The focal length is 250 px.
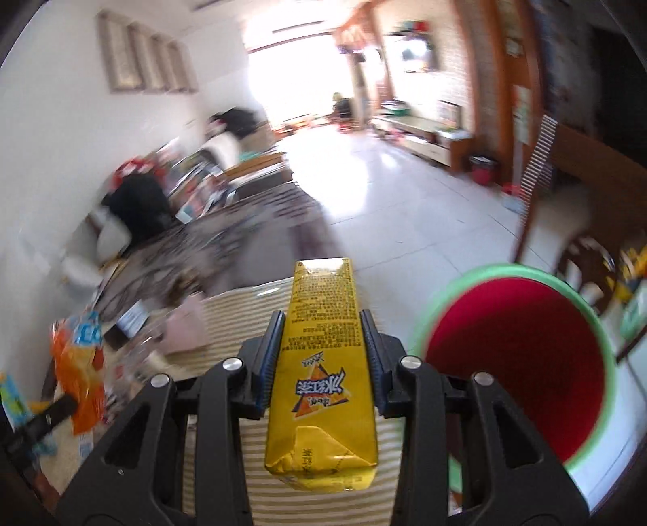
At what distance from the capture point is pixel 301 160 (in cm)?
356.6

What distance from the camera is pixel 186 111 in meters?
2.056

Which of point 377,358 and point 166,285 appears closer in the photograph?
point 377,358

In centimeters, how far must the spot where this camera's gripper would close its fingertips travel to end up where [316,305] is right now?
1.2

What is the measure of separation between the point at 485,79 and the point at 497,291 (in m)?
2.322

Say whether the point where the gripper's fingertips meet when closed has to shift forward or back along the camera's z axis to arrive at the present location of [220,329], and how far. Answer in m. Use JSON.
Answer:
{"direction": "forward", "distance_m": 0.215}

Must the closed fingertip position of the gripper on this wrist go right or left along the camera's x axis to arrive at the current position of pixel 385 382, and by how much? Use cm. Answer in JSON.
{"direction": "right", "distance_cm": 2.1}

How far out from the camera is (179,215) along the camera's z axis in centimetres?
110.9

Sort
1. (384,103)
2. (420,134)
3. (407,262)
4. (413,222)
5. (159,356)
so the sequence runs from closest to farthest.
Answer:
(159,356)
(407,262)
(413,222)
(420,134)
(384,103)

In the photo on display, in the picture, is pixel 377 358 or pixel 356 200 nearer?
pixel 377 358

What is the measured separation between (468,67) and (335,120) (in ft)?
10.843

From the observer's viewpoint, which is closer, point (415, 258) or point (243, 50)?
point (415, 258)

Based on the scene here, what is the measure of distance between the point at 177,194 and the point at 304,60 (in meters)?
4.163

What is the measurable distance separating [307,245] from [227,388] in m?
0.400

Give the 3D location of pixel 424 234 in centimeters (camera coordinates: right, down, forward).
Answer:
(70.1, -13.3, 160.1)

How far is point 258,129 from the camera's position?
307.8 cm

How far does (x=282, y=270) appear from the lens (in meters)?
0.424

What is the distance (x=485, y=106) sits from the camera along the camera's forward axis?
1607 mm

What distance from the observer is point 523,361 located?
24.4 cm

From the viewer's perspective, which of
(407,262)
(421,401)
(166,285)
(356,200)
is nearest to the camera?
(421,401)

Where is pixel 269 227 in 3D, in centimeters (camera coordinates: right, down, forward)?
(-11.8, -6.1, 55.7)

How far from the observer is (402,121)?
9.311 feet

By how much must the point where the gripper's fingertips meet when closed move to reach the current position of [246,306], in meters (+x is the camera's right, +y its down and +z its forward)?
(-0.119, 0.044, 0.243)

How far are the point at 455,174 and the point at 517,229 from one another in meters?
1.029

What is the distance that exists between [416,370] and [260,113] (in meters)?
3.908

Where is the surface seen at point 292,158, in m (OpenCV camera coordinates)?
(-0.459, -1.534, 3.757)

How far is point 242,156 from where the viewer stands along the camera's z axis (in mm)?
2601
